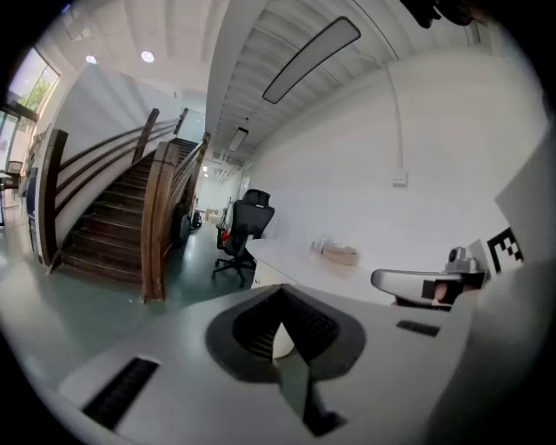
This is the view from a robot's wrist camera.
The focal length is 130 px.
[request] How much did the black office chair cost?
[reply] The photo can't tell me what the chair cost.
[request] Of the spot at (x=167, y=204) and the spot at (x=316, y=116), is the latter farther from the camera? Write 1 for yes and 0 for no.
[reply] 1
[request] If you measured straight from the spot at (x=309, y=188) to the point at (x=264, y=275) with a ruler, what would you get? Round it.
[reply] 0.95 m
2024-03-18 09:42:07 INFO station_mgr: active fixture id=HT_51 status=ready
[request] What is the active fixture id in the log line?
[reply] HT_51
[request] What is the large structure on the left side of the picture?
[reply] It is a staircase with dark brown wooden steps and railings.
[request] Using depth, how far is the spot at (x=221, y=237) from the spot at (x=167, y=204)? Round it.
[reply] 0.80 m
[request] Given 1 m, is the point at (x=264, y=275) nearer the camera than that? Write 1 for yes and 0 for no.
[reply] 1
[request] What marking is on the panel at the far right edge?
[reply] A black-and-white square marker pattern
